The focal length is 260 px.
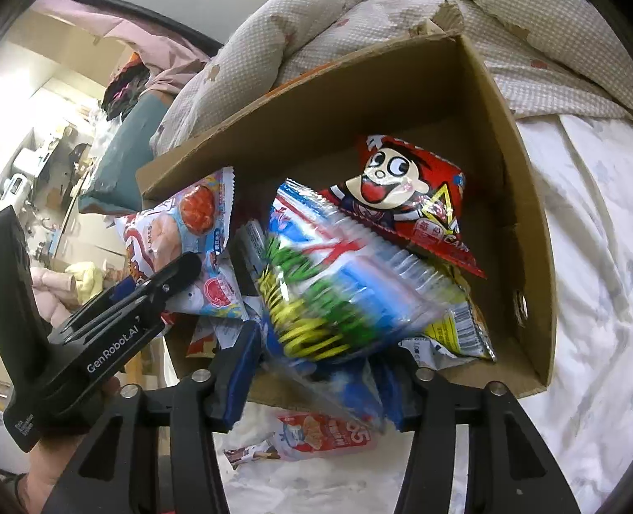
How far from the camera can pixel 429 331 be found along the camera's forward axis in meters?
0.137

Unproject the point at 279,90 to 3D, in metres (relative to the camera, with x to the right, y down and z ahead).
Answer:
(-0.021, -0.095, 0.123)

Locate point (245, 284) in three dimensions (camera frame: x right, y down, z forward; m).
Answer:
(-0.071, 0.027, 0.249)

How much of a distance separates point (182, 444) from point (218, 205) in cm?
16.1

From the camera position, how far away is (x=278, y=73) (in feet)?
1.115

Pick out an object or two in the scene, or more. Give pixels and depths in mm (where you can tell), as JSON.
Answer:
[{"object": "box", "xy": [529, 242], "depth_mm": 92}, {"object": "red cartoon-face bag", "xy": [409, 192], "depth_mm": 119}, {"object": "white bed sheet", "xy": [592, 276]}]

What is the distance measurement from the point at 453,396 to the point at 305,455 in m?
0.214

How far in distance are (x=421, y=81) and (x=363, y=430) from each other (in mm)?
267

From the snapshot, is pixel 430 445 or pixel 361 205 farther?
pixel 361 205

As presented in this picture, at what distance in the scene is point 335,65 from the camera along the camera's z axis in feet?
0.349

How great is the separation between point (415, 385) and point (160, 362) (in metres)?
1.644

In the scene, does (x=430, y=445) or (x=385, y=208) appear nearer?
(x=430, y=445)

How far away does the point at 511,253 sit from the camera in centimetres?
12.6

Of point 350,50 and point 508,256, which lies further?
point 350,50

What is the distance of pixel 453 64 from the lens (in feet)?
0.322

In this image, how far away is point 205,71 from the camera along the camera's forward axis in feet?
1.378

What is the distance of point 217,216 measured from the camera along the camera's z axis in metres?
0.174

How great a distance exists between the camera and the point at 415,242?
0.119m
